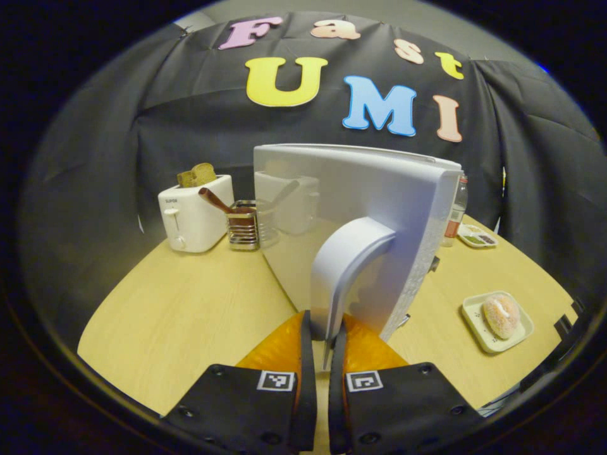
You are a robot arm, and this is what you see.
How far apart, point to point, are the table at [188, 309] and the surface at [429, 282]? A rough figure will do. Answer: 46cm
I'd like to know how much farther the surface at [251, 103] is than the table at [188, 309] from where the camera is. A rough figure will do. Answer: 38cm
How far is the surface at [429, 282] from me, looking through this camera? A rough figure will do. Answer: 34cm
